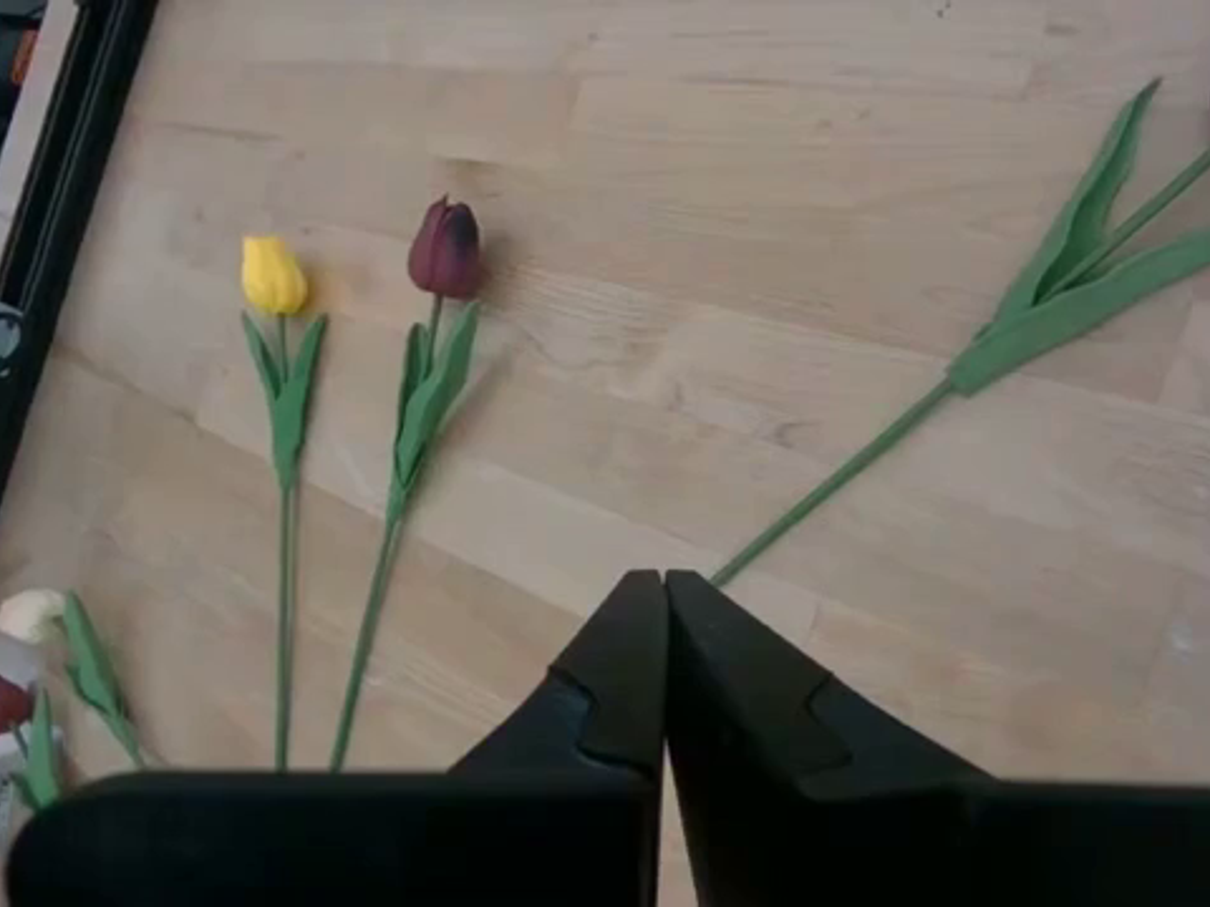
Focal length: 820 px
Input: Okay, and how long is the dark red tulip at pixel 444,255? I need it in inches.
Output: I'd guess 1.7 in.
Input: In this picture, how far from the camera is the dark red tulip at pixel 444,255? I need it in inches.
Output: 14.8 in.
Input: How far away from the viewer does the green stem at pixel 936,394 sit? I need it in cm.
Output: Roughly 28.8 cm.
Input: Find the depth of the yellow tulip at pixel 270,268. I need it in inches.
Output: Looks like 17.6 in.
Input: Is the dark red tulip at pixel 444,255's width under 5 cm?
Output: yes
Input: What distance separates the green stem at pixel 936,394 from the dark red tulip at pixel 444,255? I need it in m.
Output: Approximately 0.222 m.
